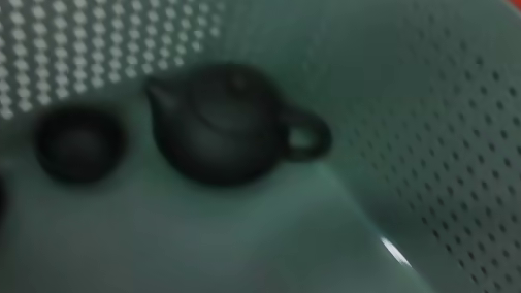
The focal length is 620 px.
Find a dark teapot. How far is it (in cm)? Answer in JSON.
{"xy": [229, 125], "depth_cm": 33.7}
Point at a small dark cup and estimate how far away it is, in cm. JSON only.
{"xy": [80, 142], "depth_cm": 34.4}
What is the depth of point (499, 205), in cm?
30.0
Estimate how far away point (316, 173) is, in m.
0.390
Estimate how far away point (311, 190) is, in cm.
38.3
